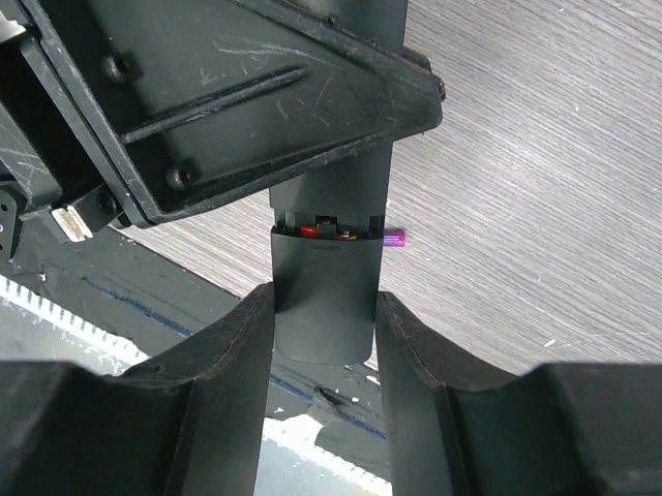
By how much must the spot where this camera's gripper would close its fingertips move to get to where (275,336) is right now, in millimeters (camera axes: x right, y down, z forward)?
(-19, 16, 4)

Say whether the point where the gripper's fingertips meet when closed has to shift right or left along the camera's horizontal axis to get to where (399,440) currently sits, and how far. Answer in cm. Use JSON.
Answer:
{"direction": "right", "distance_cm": 1.7}

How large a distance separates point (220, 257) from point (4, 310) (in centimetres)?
23.5

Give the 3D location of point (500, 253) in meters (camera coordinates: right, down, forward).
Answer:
(0.113, 0.004, 0.273)

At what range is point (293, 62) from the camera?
0.327 ft

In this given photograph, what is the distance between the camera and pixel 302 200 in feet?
0.434

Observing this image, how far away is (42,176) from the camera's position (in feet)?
0.313

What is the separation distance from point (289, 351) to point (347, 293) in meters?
0.034

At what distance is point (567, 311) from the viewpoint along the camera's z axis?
28.2 centimetres

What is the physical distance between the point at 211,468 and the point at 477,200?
23.4cm

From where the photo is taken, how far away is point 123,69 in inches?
3.83

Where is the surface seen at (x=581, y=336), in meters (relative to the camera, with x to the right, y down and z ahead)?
(0.179, 0.064, 0.288)

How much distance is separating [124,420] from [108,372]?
404mm

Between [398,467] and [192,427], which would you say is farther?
[398,467]

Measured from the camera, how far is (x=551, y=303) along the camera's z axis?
0.281 meters

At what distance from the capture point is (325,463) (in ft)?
1.261

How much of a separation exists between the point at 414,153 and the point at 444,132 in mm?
22

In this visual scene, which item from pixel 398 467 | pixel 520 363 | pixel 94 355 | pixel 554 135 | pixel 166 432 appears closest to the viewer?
pixel 166 432

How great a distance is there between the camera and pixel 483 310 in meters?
0.293

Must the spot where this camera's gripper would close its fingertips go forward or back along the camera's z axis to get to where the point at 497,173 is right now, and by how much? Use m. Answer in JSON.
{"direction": "forward", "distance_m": 0.104}

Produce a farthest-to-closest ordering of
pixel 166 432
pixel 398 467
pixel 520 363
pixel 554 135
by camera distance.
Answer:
1. pixel 520 363
2. pixel 554 135
3. pixel 398 467
4. pixel 166 432

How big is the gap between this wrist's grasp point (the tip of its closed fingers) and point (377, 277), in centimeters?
2.1

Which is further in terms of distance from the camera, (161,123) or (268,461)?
(268,461)

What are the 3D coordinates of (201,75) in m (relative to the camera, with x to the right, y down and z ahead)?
(-0.033, -0.043, 0.102)

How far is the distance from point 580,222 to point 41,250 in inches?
16.28

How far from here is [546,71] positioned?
0.226 meters

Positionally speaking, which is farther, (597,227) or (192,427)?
(597,227)
